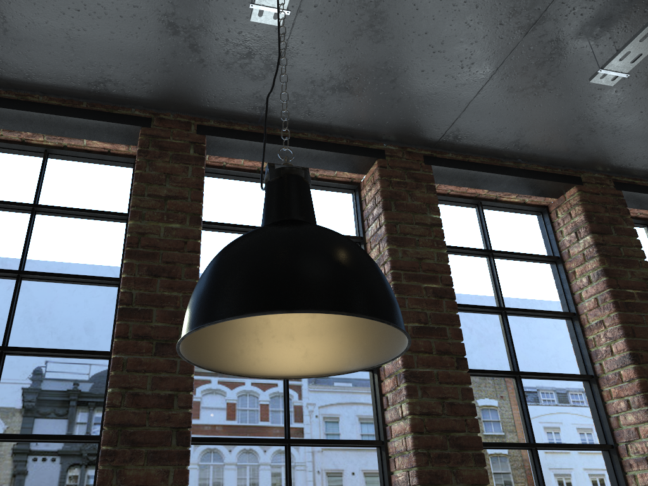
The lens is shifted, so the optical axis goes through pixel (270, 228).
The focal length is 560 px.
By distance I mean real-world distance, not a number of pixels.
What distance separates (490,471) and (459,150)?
163cm

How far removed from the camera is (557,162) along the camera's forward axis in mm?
3188

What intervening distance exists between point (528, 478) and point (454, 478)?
0.61m

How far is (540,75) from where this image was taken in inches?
101

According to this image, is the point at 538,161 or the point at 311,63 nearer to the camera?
the point at 311,63

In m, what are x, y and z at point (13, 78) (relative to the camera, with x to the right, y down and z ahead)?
(-1.17, -0.68, 2.53)

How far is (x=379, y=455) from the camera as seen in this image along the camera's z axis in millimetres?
2489

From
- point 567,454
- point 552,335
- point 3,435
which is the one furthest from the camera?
point 552,335

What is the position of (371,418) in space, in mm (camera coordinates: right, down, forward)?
(461, 872, 2559)

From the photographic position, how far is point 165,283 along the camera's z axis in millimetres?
2319

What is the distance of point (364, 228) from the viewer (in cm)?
299

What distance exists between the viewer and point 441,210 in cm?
323

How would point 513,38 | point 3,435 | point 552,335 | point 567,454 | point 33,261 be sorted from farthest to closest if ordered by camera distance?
point 552,335 > point 567,454 > point 33,261 > point 513,38 > point 3,435

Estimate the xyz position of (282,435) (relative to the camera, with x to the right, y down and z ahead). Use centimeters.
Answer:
(5, 90, 243)

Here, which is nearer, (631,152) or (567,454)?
(567,454)

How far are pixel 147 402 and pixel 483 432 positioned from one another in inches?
63.5

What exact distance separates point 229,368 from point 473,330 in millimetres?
1868

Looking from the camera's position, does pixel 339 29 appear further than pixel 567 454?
No

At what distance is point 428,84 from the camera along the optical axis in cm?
261

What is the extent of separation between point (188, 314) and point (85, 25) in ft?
5.19

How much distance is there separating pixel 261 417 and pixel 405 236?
3.57ft

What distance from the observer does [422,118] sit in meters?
2.82

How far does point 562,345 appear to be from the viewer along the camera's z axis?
2992mm
